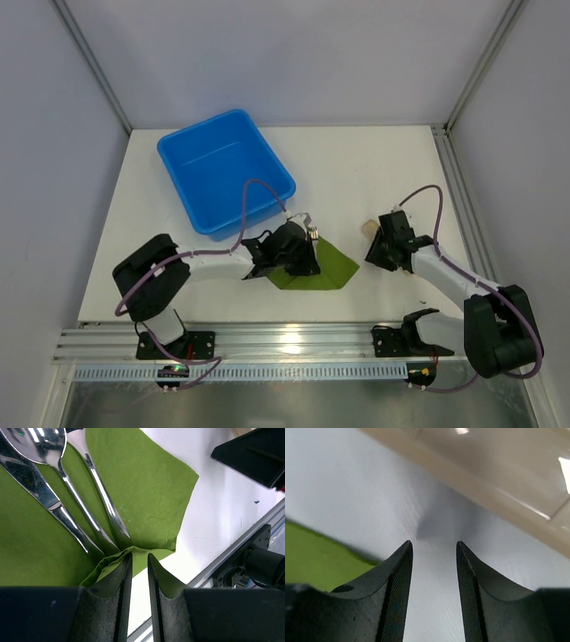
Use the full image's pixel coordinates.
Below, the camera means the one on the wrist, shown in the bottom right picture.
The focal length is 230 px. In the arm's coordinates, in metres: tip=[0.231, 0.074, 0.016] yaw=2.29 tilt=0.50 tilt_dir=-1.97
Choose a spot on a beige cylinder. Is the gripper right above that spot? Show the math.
Beige cylinder: at (501, 478)
Going straight down, the gripper lands at: (434, 541)
Error right in the picture ≈ 0.038 m
Error up in the picture ≈ 0.046 m
Picture right, in the arm's axes = (cos(yaw), sin(yaw)) = (cos(2.29), sin(2.29)) = (-0.659, 0.752)
Picture up, in the arm's axes = (-sin(yaw), cos(yaw)) = (-0.752, -0.659)
Move = error right × picture right + error up × picture up = 0.038 × (-0.659, 0.752) + 0.046 × (-0.752, -0.659) = (-0.060, -0.002) m
Goal = tip + move = (0.231, 0.074) + (-0.060, -0.002) = (0.171, 0.072) m
Distance to move = √((-0.060)² + (-0.002)²) = 0.060 m
Lined up (within 0.02 m)? 0.060 ≥ 0.02, so no
